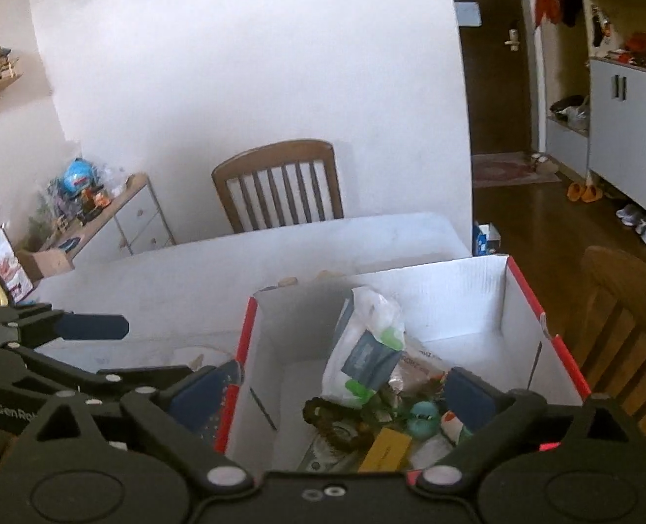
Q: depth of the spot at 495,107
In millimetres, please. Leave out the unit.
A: 2625
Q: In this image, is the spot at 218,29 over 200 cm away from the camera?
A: no
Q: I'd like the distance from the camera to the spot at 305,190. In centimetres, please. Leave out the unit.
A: 139.4
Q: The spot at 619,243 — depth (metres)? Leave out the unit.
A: 1.620
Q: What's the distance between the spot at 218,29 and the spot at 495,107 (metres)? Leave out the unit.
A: 2.410
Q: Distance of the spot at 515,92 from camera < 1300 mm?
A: no
